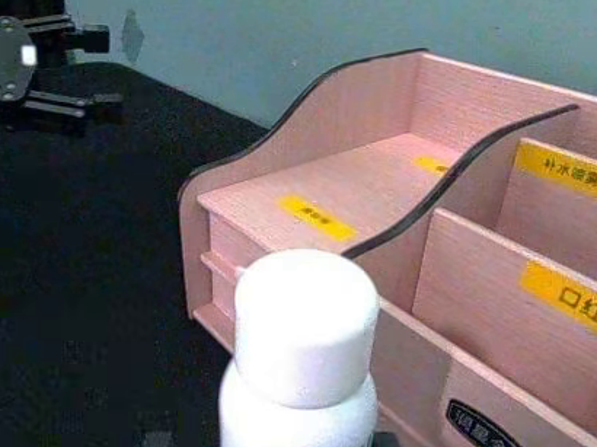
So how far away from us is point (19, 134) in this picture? 60.4 centimeters
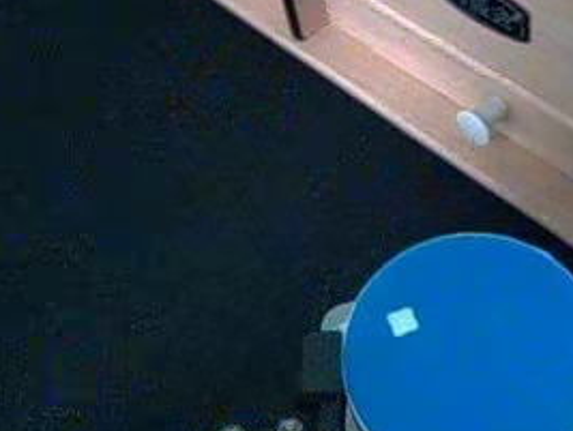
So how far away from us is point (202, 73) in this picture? 30.5 centimeters
